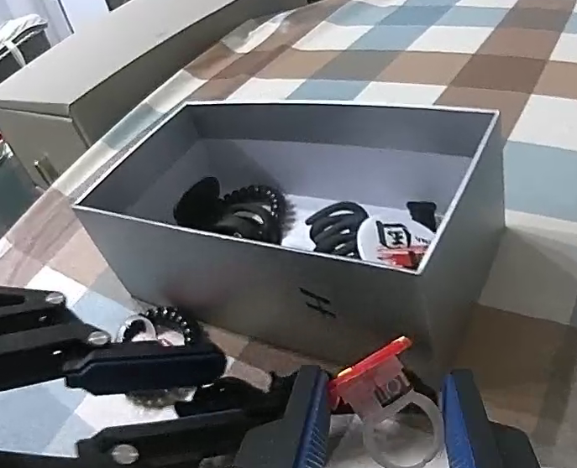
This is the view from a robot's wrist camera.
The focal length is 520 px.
If you measured straight from the surface at (459, 177) to the surface at (159, 252) with a ruler, what would you get?

139 mm

how much deeper in the frame is the surface at (459, 177) than the surface at (498, 332)

34 mm

From where the camera is, is the surface at (123, 152) the more distant one compared to the surface at (559, 253)?

Yes

